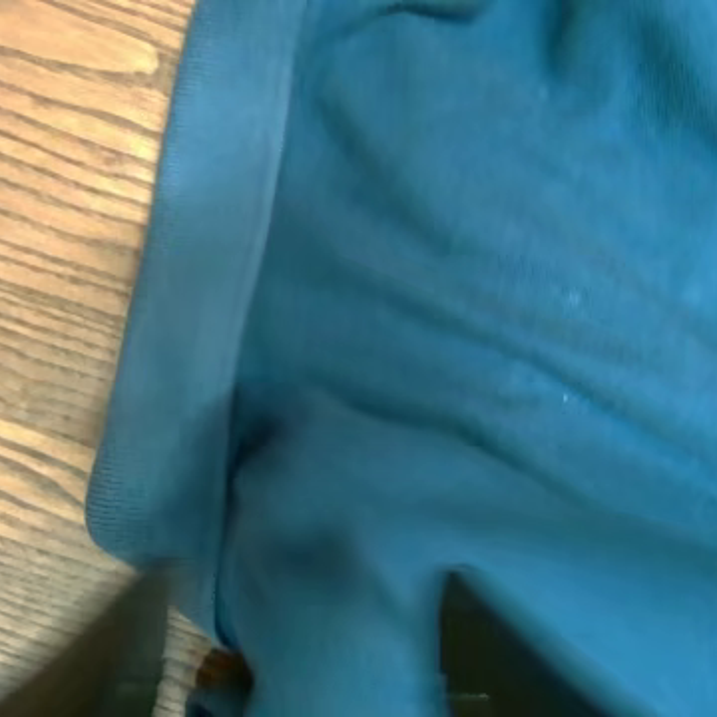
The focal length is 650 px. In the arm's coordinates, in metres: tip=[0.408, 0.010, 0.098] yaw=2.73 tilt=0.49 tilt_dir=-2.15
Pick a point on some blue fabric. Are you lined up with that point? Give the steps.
Blue fabric: at (556, 371)
Where the gripper would land: (279, 488)
Offset right in the image ≈ 0.081 m
Offset up in the image ≈ 0.034 m
Image right, in the arm's axes = (cos(yaw), sin(yaw)) = (cos(2.73), sin(2.73)) = (-0.916, 0.400)
Image up, in the arm's axes = (-sin(yaw), cos(yaw)) = (-0.400, -0.916)
Move = offset right × image right + offset up × image up = 0.081 × (-0.916, 0.400) + 0.034 × (-0.400, -0.916) = (-0.088, 0.001) m
Goal = tip + move = (0.408, 0.010) + (-0.088, 0.001) = (0.320, 0.011) m
Length of the move = √((-0.088)² + 0.001²) = 0.088 m
Lined up (within 0.02 m)? 0.088 ≥ 0.02, so no
